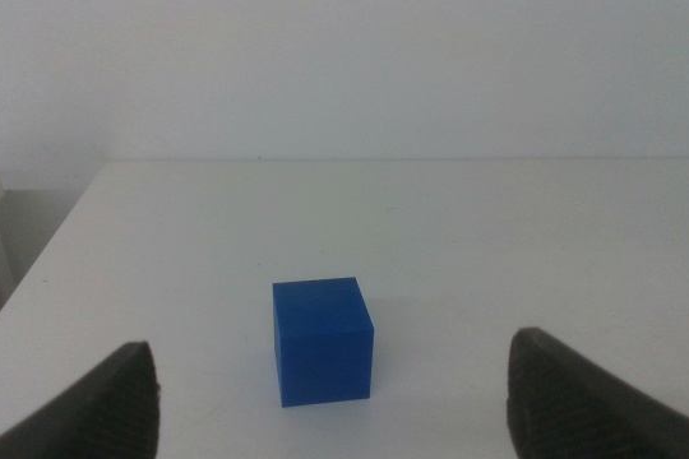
### Does a 4 inches opening suffice to grasp the blue cube across its width?
Yes.

### Depth to the blue cube, please.
Around 12.2 inches.

